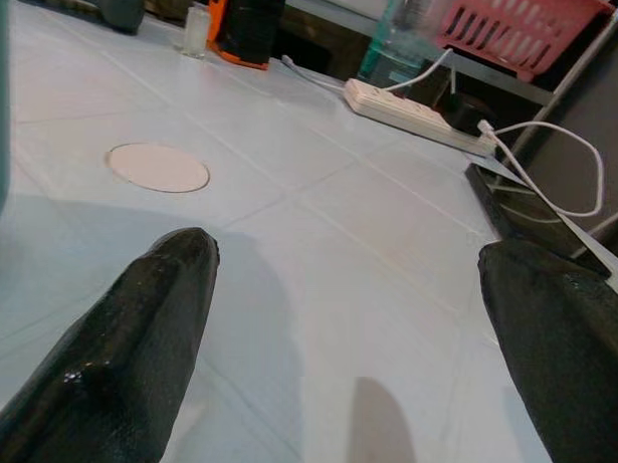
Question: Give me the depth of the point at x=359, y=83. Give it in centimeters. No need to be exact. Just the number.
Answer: 48

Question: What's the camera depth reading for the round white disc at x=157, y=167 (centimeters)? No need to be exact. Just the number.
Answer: 21

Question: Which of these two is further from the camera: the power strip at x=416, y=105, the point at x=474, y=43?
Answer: point at x=474, y=43

